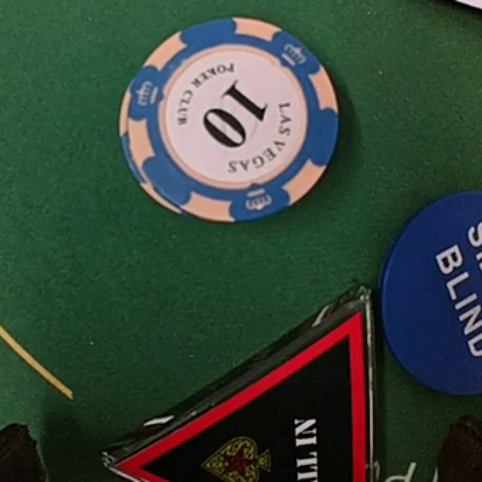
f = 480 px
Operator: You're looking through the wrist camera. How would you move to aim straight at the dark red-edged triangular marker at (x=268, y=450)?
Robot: 6 mm to the right, 2 mm up
